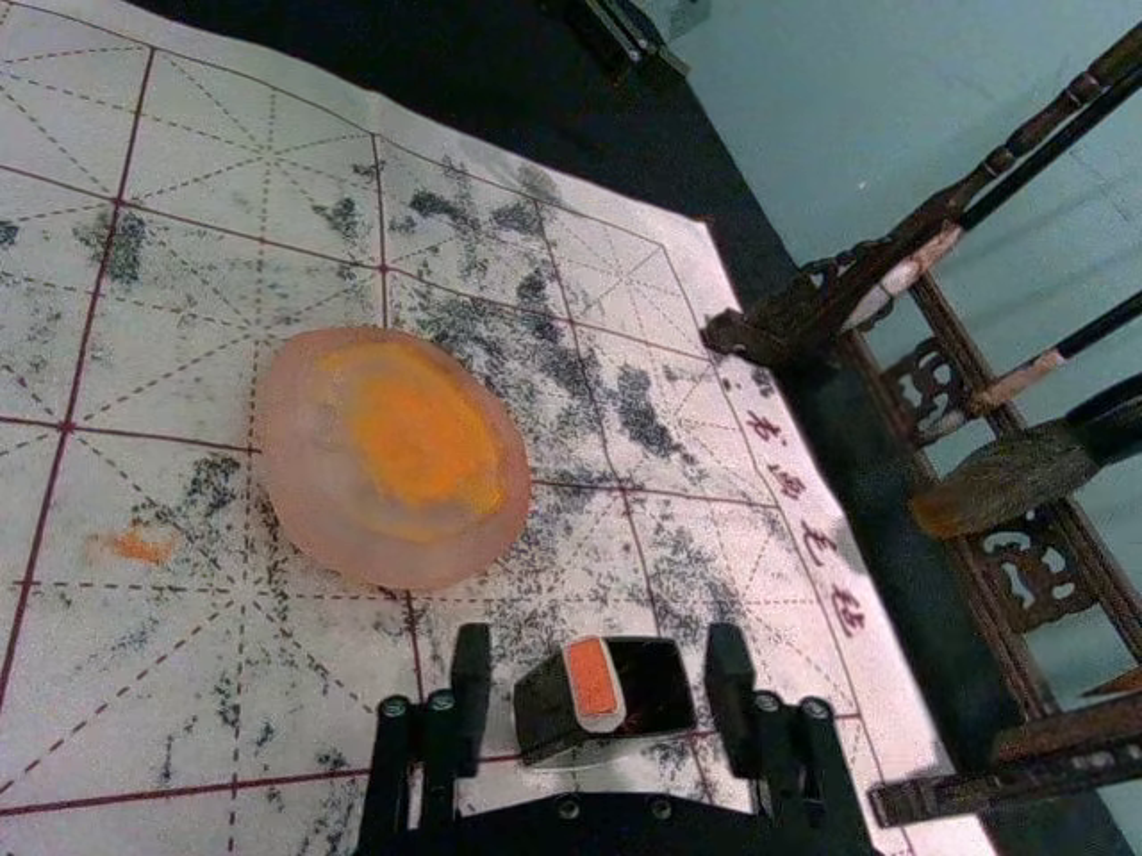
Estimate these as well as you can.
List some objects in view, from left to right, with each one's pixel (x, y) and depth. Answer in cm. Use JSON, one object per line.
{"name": "black plastic object", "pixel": [650, 671], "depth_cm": 21.1}
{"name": "calligraphy brush", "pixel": [1009, 477], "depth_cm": 27.4}
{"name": "calligraphy brush", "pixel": [1009, 386], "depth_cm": 29.9}
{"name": "dark wooden brush stand", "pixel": [1050, 564], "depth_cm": 30.2}

